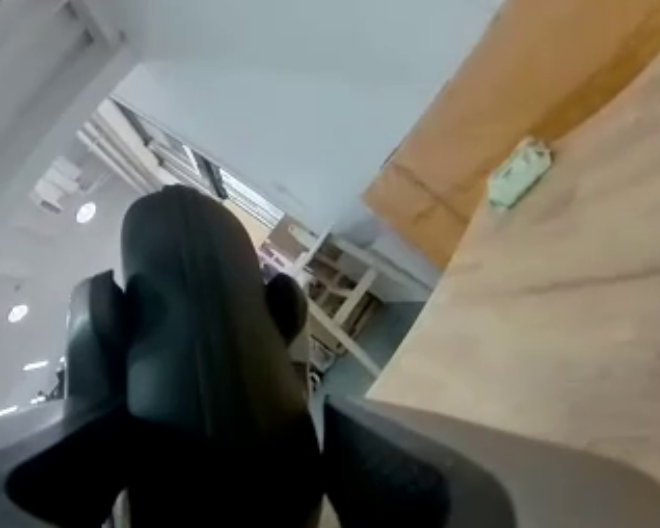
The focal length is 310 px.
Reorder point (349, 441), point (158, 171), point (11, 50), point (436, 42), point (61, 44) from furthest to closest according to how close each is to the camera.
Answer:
1. point (158, 171)
2. point (61, 44)
3. point (11, 50)
4. point (436, 42)
5. point (349, 441)

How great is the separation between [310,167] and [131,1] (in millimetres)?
1296

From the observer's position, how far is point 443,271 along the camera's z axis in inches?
60.88

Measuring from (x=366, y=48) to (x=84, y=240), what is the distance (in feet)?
17.59

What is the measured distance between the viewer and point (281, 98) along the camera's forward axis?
1.30m

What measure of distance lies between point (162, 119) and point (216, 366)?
287.4 centimetres

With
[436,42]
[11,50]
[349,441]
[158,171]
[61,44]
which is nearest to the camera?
[349,441]

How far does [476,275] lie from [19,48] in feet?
7.33

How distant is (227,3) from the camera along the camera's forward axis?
0.89 meters

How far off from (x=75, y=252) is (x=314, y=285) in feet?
14.48

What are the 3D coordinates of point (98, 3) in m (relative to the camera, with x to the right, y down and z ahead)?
(-1.125, -1.442, 1.041)

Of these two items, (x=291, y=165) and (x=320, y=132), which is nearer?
(x=320, y=132)

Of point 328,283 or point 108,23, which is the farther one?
point 328,283

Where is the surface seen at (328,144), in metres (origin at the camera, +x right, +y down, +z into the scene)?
(0.014, -0.544, 1.415)

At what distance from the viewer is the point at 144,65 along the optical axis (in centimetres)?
157.8

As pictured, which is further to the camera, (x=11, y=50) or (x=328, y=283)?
(x=328, y=283)

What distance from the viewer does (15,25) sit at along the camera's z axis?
2.586ft

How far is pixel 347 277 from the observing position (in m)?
2.41

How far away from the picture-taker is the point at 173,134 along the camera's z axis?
245.5 cm

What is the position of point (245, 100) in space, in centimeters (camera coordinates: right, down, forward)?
(-39.0, -84.1, 144.9)

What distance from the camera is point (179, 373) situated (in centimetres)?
8.4

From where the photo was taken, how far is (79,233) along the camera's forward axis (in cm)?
409.1

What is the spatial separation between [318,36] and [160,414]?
44.06 inches
